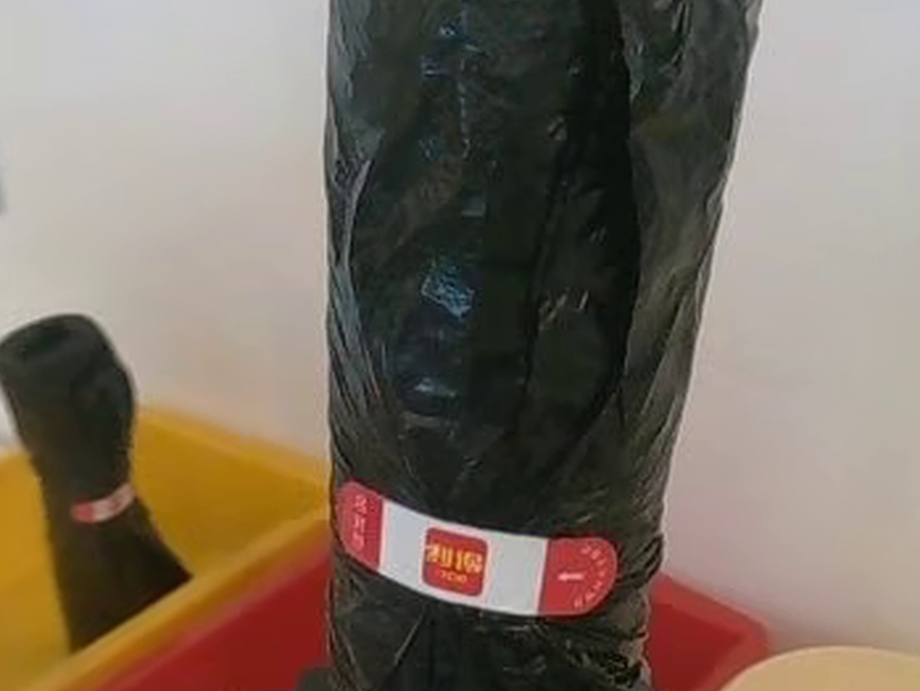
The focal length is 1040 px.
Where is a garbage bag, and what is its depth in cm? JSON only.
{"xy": [544, 35], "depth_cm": 8.8}
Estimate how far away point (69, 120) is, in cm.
52.0
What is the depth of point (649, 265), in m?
0.10
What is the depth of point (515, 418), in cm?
10.5
